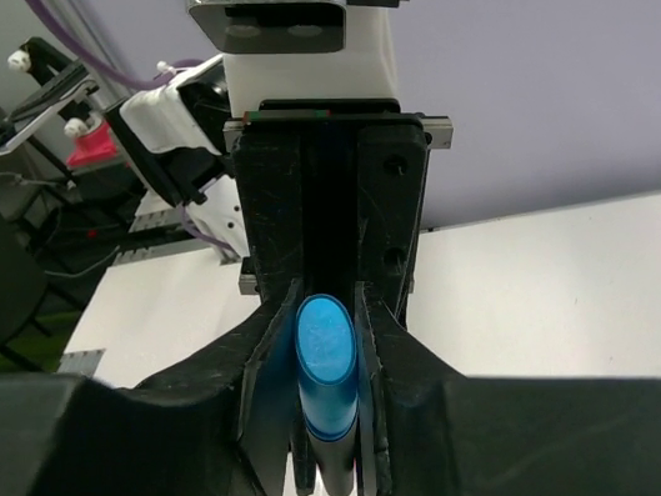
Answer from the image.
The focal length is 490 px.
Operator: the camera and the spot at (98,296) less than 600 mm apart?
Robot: no
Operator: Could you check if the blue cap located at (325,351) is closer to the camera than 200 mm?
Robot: yes
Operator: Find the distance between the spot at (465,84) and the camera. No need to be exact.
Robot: around 684 mm
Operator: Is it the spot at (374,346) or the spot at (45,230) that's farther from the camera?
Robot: the spot at (45,230)
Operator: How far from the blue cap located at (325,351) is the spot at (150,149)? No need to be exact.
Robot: around 420 mm
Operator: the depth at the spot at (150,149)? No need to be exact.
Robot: around 480 mm
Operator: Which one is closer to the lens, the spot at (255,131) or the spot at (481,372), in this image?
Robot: the spot at (255,131)
